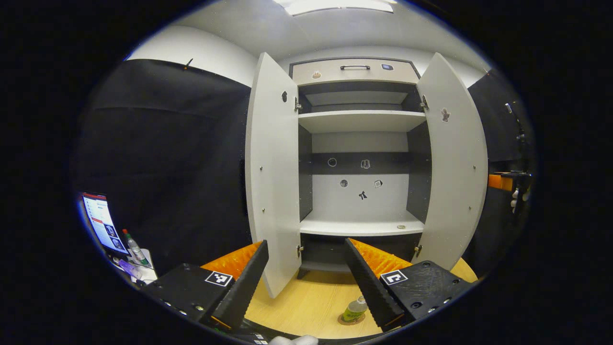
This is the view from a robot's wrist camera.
The spot at pixel (292, 152) is at a depth of 479 mm.
The 3D distance between the spot at pixel (309, 179) and the open cabinet near (361, 157) comes to 279 mm.
The 3D distance between the spot at pixel (364, 114) and the spot at pixel (292, 152) comes to 289 mm.
The estimated depth of the open cabinet near (361, 157) from the camera is 702 mm.
The direct distance between the spot at pixel (414, 107) and the spot at pixel (264, 215) works out to 701 mm.
The camera is separated from the spot at pixel (296, 211) by 500 mm.
As the crow flies, the spot at pixel (294, 77) to the spot at pixel (296, 211) is 599 mm.
The distance from the camera to the spot at pixel (309, 179) is 712 mm.
